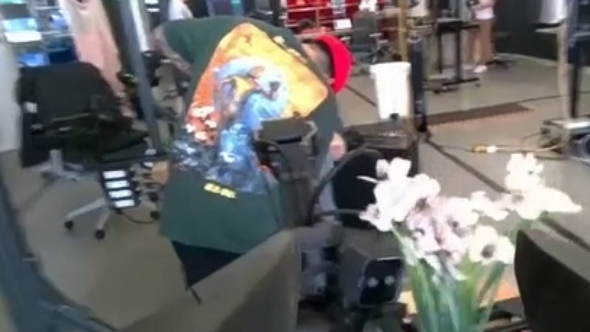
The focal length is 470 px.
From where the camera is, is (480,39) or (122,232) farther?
(480,39)

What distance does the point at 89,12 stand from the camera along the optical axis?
404.8 cm

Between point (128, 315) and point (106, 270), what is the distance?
589mm

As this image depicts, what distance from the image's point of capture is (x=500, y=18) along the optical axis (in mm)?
4990

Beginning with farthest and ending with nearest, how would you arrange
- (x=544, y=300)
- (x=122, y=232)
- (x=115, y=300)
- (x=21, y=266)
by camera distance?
(x=122, y=232)
(x=115, y=300)
(x=21, y=266)
(x=544, y=300)

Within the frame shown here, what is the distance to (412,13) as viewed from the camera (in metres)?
5.092

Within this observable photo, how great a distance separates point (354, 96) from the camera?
541.0cm

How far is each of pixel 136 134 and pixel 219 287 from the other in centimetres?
247.7

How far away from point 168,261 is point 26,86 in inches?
58.42

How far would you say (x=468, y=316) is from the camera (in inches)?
11.72

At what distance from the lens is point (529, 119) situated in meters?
4.645

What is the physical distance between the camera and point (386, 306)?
0.373 meters

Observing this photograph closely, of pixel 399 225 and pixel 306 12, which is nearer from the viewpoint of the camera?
pixel 399 225

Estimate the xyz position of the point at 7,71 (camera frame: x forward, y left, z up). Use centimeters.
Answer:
(479.1, 265.2, 87.8)

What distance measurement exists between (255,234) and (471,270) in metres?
0.703

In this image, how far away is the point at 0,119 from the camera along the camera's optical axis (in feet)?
15.852

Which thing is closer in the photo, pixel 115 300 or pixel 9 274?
pixel 9 274

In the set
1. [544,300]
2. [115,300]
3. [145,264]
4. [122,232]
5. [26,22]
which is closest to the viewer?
[544,300]

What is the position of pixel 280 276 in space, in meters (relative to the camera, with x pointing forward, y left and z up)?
(0.089, 0.002, -0.021)

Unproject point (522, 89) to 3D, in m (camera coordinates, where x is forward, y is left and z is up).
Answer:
(5.418, -2.754, 0.936)

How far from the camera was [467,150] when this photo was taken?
410.0cm

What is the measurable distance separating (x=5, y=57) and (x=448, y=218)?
17.563ft

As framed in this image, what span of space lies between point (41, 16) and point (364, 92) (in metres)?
3.260
